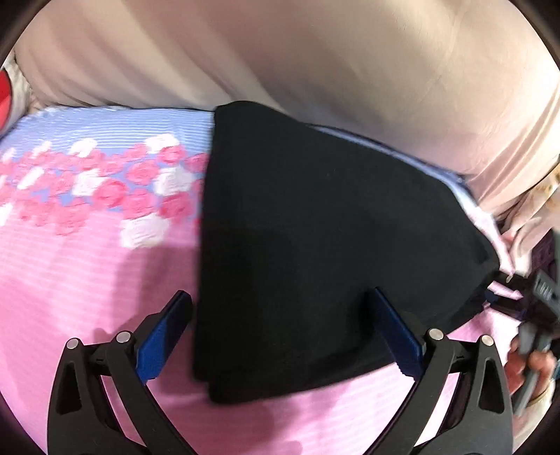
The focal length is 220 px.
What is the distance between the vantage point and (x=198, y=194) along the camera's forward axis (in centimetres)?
15.9

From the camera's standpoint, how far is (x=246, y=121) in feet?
0.577

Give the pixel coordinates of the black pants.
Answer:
(315, 245)

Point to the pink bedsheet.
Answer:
(70,280)

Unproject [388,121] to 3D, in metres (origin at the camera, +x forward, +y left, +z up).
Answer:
(0.234, -0.144, 0.140)

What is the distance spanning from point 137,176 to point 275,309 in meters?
0.153

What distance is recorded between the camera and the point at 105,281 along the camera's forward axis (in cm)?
9.4

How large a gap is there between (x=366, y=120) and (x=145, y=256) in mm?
284

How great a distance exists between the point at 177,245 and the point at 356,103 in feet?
0.785

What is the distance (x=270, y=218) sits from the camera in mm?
131

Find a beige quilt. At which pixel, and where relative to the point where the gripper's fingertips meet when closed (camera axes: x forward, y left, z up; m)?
(315, 70), offset (0.047, -0.038, 0.197)

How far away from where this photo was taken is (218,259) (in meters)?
0.115

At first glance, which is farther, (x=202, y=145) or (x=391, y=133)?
(x=391, y=133)

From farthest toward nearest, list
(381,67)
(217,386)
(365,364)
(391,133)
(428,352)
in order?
(391,133), (381,67), (365,364), (217,386), (428,352)

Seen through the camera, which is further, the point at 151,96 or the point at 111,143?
the point at 151,96

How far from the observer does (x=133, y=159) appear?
0.531ft

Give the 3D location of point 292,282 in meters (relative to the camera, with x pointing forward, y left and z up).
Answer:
(0.113, -0.007, -0.030)

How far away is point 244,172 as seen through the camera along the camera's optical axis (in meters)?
0.146

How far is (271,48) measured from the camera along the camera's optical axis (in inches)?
6.17

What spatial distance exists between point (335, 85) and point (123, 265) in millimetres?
253
